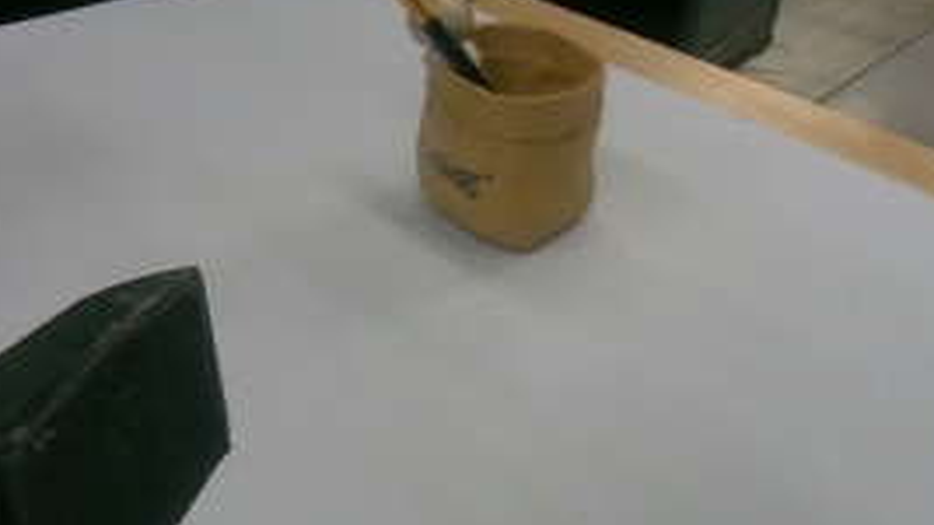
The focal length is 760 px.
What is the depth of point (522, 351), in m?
0.302
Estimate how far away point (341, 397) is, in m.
0.278
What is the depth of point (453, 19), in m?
0.306
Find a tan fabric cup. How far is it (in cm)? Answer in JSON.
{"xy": [505, 141], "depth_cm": 31.1}
